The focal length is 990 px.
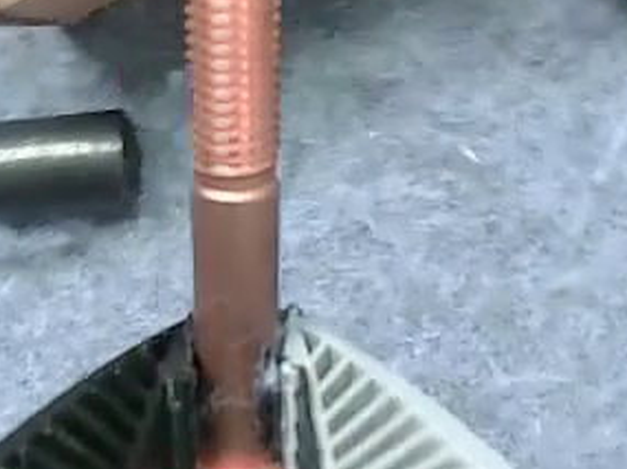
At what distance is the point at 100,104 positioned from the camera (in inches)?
7.56

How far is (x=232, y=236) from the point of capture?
0.116m

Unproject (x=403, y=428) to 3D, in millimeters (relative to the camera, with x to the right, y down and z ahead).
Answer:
(10, 21, 108)

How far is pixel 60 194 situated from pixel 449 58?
78mm

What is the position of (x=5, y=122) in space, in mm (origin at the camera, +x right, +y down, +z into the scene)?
(-58, -21, 182)

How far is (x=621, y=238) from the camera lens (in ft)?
0.646

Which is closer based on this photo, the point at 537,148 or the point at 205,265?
the point at 205,265

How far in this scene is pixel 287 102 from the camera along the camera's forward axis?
19.2cm

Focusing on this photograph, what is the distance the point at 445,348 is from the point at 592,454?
37 millimetres

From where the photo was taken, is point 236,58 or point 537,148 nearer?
point 236,58

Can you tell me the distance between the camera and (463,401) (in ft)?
0.667

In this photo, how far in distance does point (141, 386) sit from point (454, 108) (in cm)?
9.7

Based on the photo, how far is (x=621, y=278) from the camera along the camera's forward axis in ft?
0.651

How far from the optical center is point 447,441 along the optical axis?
10.5cm

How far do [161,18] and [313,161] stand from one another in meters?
0.040

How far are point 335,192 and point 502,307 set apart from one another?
1.58 inches

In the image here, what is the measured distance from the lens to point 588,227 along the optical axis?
196mm

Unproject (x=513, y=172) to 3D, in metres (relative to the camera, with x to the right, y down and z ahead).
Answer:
(0.039, -0.012, 0.194)

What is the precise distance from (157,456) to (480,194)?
10.2 centimetres

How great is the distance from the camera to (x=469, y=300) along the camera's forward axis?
7.84 inches
